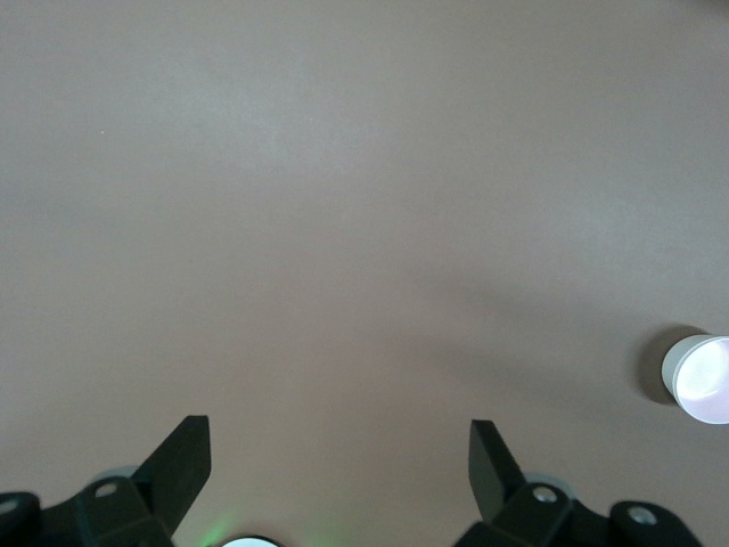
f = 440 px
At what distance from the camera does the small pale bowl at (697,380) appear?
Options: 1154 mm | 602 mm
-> 602 mm
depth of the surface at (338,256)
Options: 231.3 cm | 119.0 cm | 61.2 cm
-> 61.2 cm
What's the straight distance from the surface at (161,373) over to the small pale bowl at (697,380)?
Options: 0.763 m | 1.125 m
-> 0.763 m
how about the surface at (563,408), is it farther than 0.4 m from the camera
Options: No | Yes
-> Yes
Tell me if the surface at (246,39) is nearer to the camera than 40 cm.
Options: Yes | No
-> No
